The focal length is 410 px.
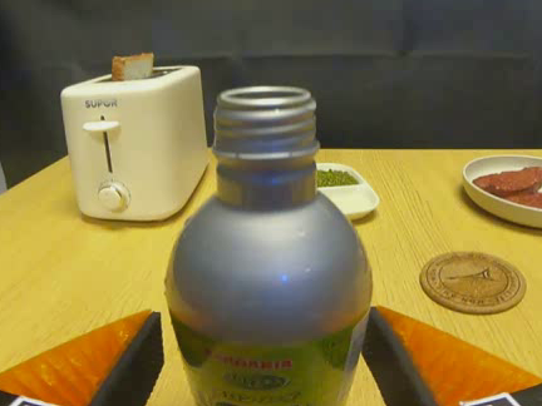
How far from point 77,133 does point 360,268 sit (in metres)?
0.341

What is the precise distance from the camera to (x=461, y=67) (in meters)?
0.677

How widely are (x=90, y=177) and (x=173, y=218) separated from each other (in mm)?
100

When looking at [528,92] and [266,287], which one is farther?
[528,92]

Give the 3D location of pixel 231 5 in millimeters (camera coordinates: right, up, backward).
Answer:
(-70, 397, -645)

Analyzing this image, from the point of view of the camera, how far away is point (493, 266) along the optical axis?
31.0 cm

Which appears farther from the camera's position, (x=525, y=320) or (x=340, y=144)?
(x=340, y=144)

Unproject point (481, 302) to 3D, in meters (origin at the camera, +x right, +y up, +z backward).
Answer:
(0.155, -0.090, -0.272)

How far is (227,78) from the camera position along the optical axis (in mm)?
702

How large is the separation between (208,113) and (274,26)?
0.709 ft

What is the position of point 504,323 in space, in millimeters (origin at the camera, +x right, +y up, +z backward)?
(164, -104, -247)

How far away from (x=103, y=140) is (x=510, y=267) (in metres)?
0.389

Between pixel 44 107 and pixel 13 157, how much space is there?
16.3cm

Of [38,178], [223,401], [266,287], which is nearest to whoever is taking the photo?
[266,287]

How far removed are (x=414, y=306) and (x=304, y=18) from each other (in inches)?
23.20

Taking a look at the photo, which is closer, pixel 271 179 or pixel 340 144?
pixel 271 179

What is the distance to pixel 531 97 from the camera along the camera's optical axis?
69.6 centimetres

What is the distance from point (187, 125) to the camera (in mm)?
449

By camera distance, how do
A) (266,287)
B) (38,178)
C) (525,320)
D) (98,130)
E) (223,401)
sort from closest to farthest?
(266,287), (223,401), (525,320), (98,130), (38,178)

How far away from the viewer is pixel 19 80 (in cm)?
70.5

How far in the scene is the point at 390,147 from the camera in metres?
0.743

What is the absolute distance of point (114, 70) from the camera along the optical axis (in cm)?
41.0

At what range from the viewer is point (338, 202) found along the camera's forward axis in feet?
1.449
